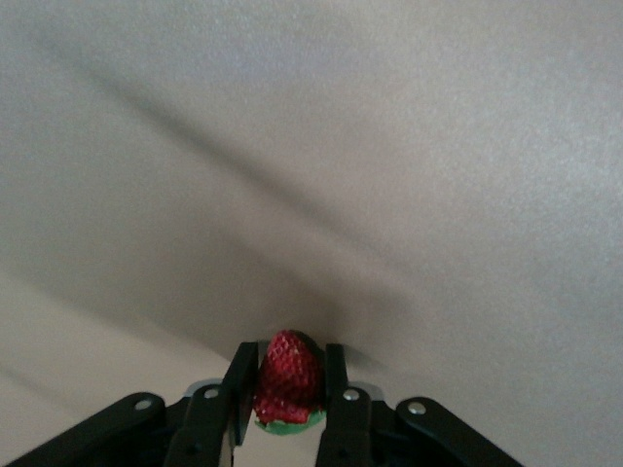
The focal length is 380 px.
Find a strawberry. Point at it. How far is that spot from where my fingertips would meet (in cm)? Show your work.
Where the fingertips would meet: at (290, 380), depth ≈ 16.4 cm
Strawberry: at (288, 396), depth ≈ 13.7 cm
Ahead = object depth − fingertip depth = 13.7 − 16.4 = -2.7 cm
Right of the fingertips ≈ 0.1 cm
Down from the fingertips ≈ -0.4 cm
Total distance = √(ahead² + right² + down²) = √((-2.7)² + 0.1² + (-0.4)²) = 2.7 cm
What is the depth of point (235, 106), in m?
0.13
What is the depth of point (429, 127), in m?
0.12
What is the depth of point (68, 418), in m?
0.19
